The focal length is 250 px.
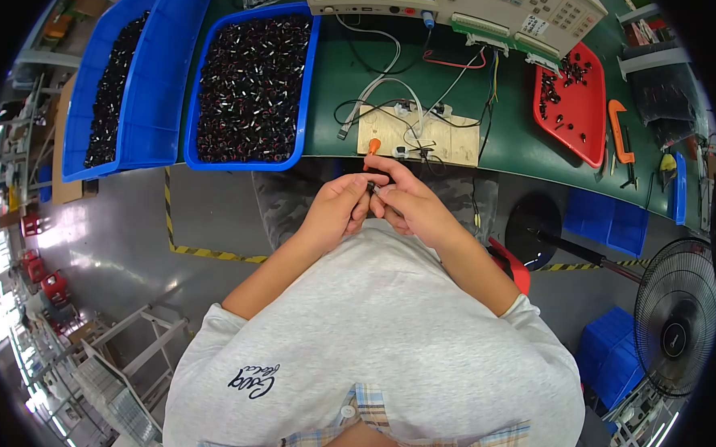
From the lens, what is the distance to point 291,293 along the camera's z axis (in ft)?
0.958

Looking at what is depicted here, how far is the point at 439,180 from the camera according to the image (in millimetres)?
512

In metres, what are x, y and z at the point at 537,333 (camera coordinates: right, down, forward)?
(0.237, 0.143, 0.236)

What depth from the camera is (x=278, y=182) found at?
587mm

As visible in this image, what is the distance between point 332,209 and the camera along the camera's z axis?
0.339 meters

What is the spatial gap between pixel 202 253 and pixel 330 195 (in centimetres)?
127.6

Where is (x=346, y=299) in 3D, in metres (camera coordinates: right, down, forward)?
(-0.013, 0.087, 0.274)

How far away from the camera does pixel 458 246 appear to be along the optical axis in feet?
1.030

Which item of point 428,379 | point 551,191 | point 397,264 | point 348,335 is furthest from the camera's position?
point 551,191

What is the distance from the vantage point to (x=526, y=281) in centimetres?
67.9

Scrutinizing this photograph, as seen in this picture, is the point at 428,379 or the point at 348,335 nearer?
the point at 428,379

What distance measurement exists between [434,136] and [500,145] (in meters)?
0.135

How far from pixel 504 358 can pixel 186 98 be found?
62.7 centimetres

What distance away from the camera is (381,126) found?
36.6cm

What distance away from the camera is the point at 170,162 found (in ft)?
1.272

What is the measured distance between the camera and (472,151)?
0.365 meters

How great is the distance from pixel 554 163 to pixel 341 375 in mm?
523

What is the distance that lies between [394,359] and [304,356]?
0.082 m

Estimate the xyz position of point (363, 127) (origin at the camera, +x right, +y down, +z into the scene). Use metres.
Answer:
(0.009, -0.151, 0.366)

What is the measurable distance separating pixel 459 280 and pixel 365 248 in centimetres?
15.5

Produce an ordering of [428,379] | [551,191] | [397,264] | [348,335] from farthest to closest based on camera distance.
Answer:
[551,191]
[397,264]
[348,335]
[428,379]

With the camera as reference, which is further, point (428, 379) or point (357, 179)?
point (357, 179)
